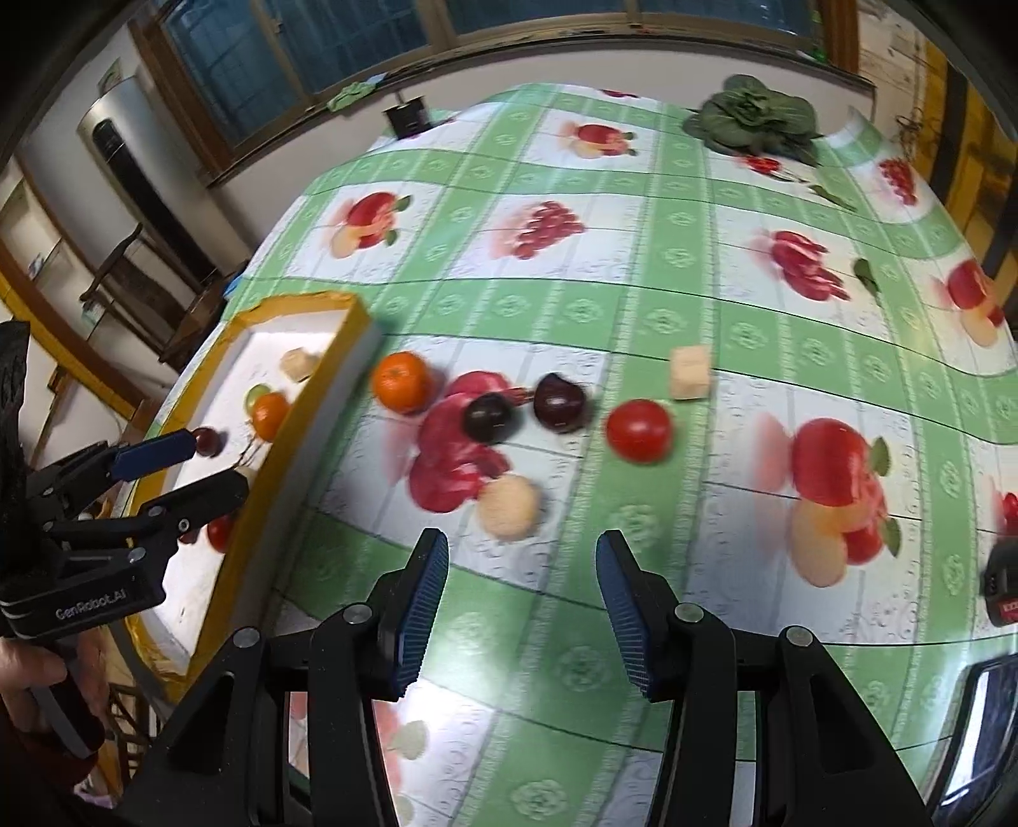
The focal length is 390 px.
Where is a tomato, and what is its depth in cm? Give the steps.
Pixel: (637, 429)
Endpoints: (639, 399), (639, 462)
Apparent size = 462 - 399 = 63 px
Physical size ≈ 2.8 cm
Depth = focal length × physical size / apparent size = 390 × 2.8 / 63 = 17.3 cm
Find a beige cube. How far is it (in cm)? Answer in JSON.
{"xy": [691, 363], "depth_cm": 17.5}
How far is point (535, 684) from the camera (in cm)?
14.5
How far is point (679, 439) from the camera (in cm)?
18.4
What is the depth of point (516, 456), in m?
0.20
